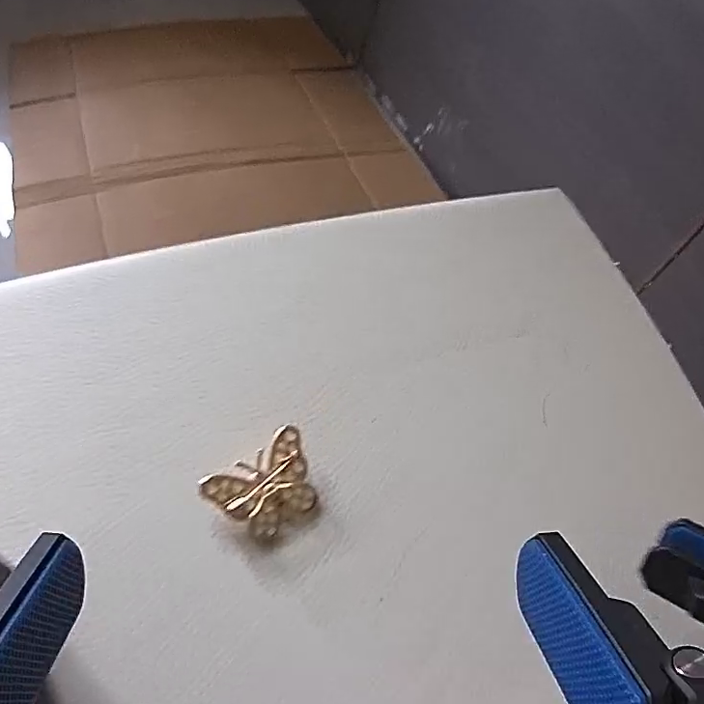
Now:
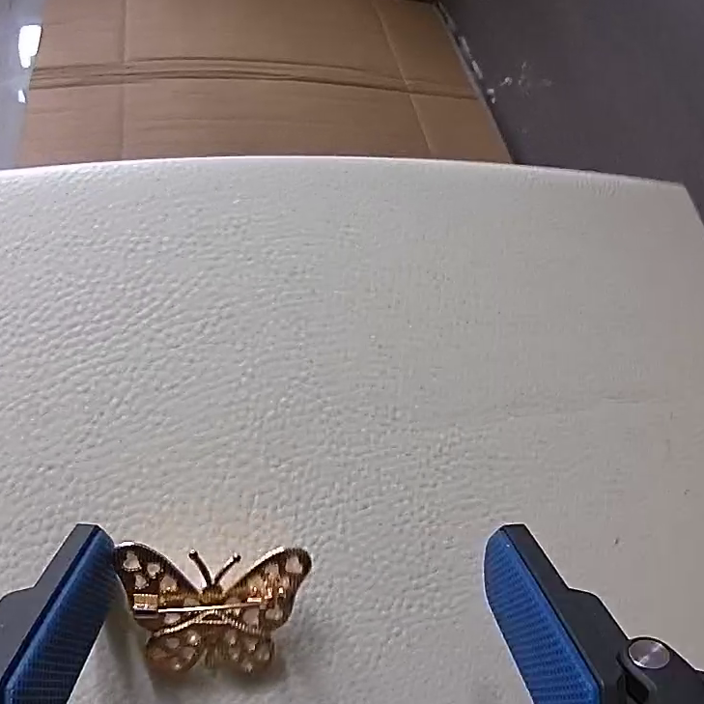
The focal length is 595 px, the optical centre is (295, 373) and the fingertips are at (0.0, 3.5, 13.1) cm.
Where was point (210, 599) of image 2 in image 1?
[260, 481]
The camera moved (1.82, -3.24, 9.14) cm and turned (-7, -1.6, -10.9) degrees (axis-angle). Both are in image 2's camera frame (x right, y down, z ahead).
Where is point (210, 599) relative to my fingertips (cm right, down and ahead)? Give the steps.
Match in image 1: (260, 481)
Lens distortion: significant, but it mostly cancels in the depth
Corrected for the turn = (260, 481) rotated by (7, 1.6, 10.9) degrees = (264, 401)
Disparity in y = 401 − 599 = -198 px
Pixels from centre = 401 − 373 = 28 px
Depth = (focal length × move down − pixels from centre × move ahead) ÷ disparity = (595 × (-3.24) − 28 × 9.14) ÷ (-198) = (-1927.8 − 255.92) ÷ (-198) = -2183.72 ÷ (-198) = 11.0 cm
Right of the camera ≈ -1.7 cm
Down from the camera ≈ 4.5 cm
From the fingertips = (right, down, depth) − fingertips = (-1.7, 4.5, 11.0) − (0.0, 3.5, 13.1) = (-1.7, 1.0, -2.1) cm
If I closed now, would that point be between the fingertips? yes
